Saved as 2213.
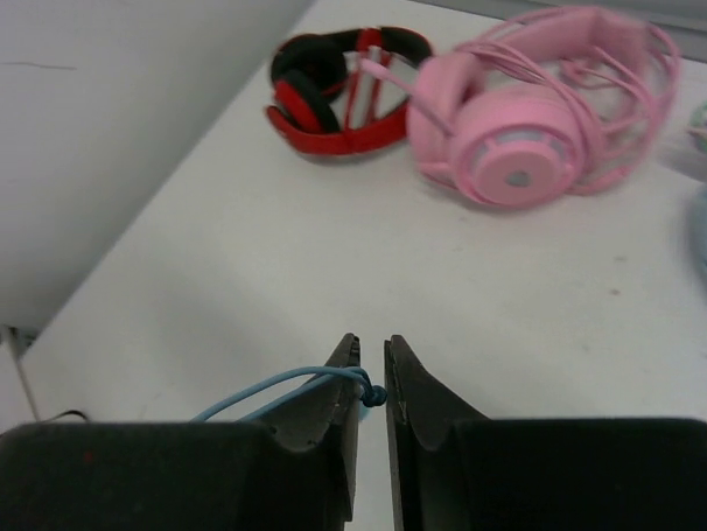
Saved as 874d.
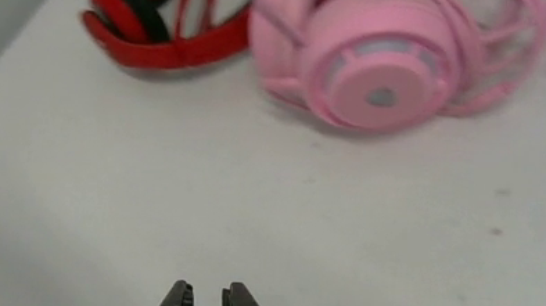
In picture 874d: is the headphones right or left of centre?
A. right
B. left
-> A. right
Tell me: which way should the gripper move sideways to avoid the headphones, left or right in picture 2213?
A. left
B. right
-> A. left
